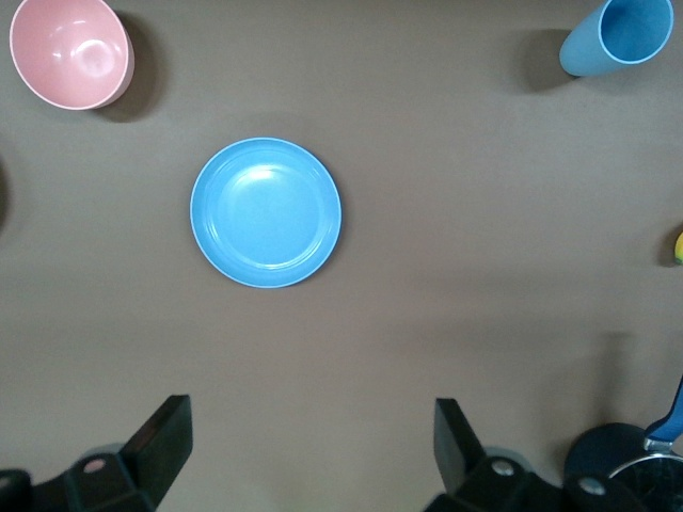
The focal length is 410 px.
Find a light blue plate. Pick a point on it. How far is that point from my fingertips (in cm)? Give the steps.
Where the fingertips would meet: pixel (316, 408), depth ≈ 16.4 cm
Light blue plate: pixel (266, 211), depth ≈ 56.0 cm
Ahead = object depth − fingertip depth = 56.0 − 16.4 = 39.6 cm
Right of the fingertips ≈ -9.5 cm
Down from the fingertips ≈ -12.2 cm
Total distance = √(ahead² + right² + down²) = √(39.6² + (-9.5)² + (-12.2)²) = 42.5 cm
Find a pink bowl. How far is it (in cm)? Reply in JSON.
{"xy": [70, 50], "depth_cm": 51.8}
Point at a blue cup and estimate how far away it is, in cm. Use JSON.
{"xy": [620, 37], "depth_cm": 50.3}
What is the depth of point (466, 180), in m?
0.562
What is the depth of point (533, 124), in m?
0.550
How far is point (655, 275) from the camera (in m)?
0.591
